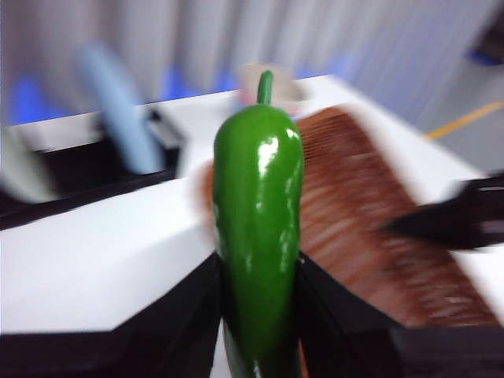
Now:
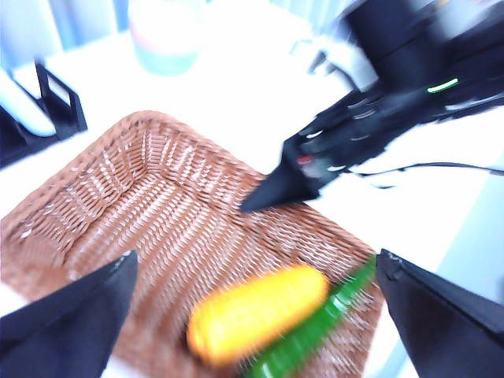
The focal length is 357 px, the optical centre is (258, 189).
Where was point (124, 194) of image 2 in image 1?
hidden
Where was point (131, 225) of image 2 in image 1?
hidden
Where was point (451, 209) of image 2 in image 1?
out of view
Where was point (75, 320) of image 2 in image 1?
on the gripper
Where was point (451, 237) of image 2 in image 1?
out of view
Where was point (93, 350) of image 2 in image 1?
on the gripper
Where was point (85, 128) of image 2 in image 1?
[176, 177]
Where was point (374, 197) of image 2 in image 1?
hidden
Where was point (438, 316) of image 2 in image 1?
on the gripper
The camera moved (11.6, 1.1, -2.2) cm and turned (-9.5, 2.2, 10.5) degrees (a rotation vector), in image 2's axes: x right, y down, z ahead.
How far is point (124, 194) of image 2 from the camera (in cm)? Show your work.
In image 1: hidden, so can't triangulate
Depth ~ 41.3 cm
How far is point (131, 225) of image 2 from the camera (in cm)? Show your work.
In image 1: hidden, so can't triangulate
Depth ~ 39.1 cm
